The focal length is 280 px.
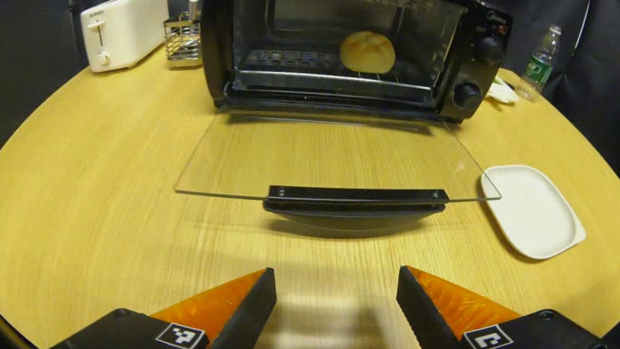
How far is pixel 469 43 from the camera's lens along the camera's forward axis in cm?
21.2

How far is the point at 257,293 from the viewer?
119 mm

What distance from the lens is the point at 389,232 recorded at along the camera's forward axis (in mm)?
200

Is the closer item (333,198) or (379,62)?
(333,198)

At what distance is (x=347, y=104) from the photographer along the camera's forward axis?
284 millimetres

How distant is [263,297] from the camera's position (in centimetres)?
12.6

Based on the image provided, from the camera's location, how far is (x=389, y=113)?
0.941ft

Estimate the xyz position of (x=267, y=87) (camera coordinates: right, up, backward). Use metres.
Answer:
(-0.049, 0.106, -0.281)

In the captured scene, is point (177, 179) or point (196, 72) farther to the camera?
point (196, 72)

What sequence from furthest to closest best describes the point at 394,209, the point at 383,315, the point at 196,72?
the point at 196,72 > the point at 394,209 > the point at 383,315

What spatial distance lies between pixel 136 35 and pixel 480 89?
53.8cm

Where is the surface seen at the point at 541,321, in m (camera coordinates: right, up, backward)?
(0.080, -0.064, -0.057)

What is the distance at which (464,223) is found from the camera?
206 mm

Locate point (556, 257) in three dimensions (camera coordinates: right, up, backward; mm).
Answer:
(233, -98, -171)

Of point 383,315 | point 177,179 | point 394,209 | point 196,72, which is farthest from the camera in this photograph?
point 196,72

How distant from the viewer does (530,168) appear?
0.244 metres

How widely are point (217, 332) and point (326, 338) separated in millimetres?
86

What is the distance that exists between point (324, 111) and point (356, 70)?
6.8 cm

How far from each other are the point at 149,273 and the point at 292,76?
25.1 centimetres

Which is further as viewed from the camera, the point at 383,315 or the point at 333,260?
the point at 333,260

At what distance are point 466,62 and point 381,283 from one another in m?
0.255

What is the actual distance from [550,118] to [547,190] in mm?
288

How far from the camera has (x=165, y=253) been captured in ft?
0.574
